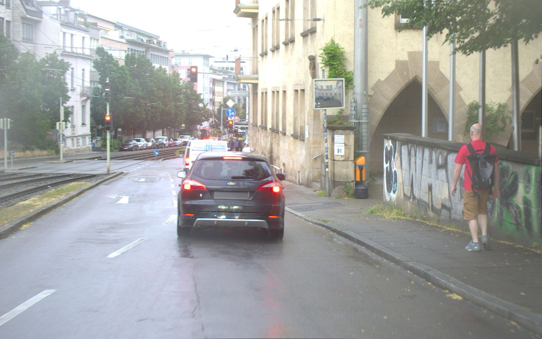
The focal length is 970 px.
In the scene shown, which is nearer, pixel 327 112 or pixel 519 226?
pixel 519 226

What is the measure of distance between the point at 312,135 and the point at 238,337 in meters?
28.7

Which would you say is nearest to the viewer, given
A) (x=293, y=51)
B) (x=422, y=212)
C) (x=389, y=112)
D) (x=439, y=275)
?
(x=439, y=275)

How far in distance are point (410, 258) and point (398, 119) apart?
69.2ft

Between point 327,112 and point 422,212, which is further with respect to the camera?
point 327,112

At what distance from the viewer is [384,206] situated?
2722cm

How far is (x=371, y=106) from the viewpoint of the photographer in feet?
98.5

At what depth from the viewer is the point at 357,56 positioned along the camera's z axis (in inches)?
1215

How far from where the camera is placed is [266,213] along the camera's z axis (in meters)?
15.2

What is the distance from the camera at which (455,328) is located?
891 centimetres

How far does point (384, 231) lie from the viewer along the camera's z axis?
18409 millimetres

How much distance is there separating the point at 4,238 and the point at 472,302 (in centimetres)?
826

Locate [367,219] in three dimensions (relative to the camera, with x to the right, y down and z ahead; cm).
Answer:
(232, 124, 2279)

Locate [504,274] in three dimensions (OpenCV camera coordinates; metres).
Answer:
(2.93, 1.34, 12.06)

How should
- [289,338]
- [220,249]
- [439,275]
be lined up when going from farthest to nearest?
[220,249]
[439,275]
[289,338]

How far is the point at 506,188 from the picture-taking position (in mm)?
13558

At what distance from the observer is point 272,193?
15.3m

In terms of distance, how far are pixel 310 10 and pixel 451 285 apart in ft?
84.1

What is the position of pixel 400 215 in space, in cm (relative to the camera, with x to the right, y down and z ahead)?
(292, 110, 2155)

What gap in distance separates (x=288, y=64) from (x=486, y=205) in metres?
30.2

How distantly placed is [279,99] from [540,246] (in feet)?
111

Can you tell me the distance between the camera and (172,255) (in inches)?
572

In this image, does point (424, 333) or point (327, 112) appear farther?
point (327, 112)
